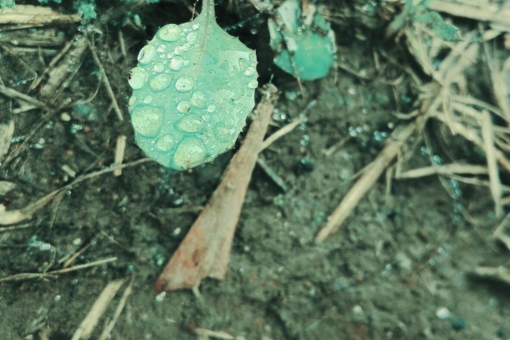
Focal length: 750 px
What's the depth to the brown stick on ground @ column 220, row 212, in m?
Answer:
0.114 meters or so.
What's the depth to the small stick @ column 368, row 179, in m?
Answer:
0.120 meters or so.
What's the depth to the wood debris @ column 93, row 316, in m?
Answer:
0.110 meters or so.
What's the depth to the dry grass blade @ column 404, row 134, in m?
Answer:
0.121 meters or so.
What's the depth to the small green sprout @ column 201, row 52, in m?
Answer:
0.104 meters or so.
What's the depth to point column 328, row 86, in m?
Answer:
0.120 meters or so.
